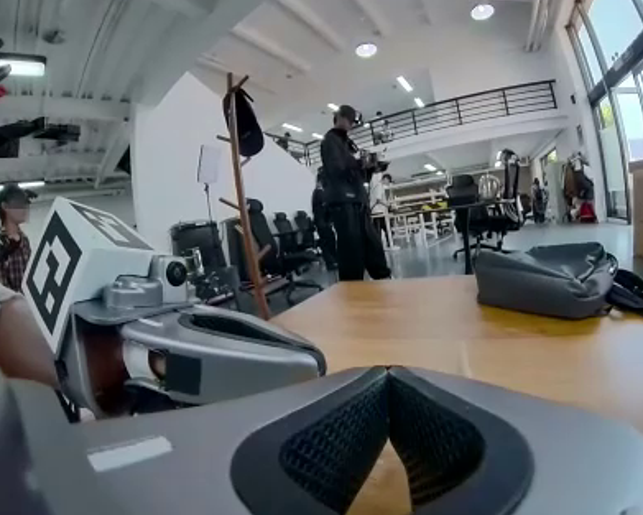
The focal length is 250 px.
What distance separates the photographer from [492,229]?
2.066 m

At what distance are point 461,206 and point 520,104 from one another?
16.466 ft

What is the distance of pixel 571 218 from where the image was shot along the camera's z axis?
10.902ft

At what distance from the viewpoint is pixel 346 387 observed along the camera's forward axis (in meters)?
0.091

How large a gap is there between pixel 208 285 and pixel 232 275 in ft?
0.689

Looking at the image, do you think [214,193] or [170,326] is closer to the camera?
[170,326]

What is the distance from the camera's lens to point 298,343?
141 millimetres

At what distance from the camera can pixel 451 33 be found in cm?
374.3

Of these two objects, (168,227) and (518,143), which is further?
(518,143)

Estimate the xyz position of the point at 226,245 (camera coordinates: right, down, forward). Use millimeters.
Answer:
(-1325, -150, 3516)

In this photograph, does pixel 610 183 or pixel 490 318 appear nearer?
pixel 490 318

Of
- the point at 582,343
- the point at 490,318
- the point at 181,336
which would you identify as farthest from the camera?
the point at 490,318

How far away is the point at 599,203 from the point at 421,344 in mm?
5397

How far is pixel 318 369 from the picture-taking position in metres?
0.129

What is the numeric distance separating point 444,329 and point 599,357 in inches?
11.99

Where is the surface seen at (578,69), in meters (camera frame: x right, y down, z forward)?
(4.548, -3.634, 2.310)

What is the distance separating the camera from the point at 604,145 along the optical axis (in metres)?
2.324

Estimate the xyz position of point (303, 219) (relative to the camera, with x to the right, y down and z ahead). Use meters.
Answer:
(-0.357, -0.718, 4.839)

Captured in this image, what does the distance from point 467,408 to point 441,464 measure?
0.026 metres

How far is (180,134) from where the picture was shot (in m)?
2.882

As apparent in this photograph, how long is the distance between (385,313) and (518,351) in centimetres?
36.9

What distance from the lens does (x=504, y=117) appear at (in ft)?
13.278

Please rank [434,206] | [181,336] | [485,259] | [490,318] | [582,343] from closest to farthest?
[181,336] → [582,343] → [490,318] → [485,259] → [434,206]
